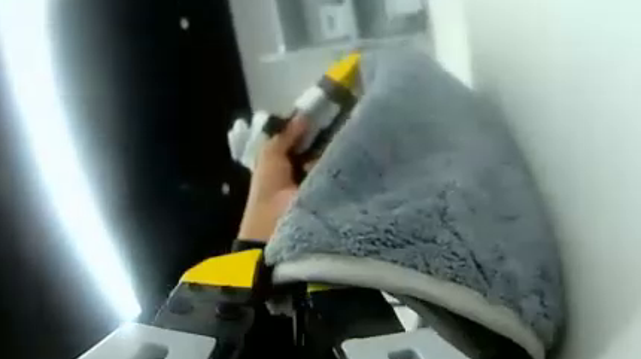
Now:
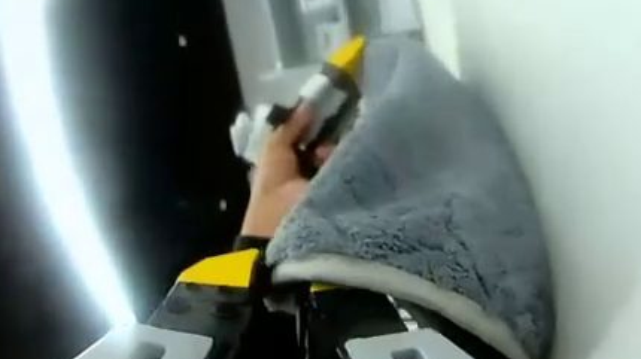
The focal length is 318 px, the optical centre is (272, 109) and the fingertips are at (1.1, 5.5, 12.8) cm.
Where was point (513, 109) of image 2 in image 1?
[517, 92]
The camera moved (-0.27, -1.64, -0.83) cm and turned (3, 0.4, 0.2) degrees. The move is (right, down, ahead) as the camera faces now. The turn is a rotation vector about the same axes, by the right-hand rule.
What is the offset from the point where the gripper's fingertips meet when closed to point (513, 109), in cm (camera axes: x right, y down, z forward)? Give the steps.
Match in image 1: (517, 92)
Lens distortion: too large to triangulate
Depth ≈ 15.0 cm
Right of the camera ≈ 14.4 cm
Down from the camera ≈ 0.0 cm
From the fingertips = (right, down, depth) - fingertips = (14.4, 0.0, 15.0) - (1.1, 5.5, 12.8) = (13.3, -5.5, 2.2) cm
Is that point where the fingertips would close? no
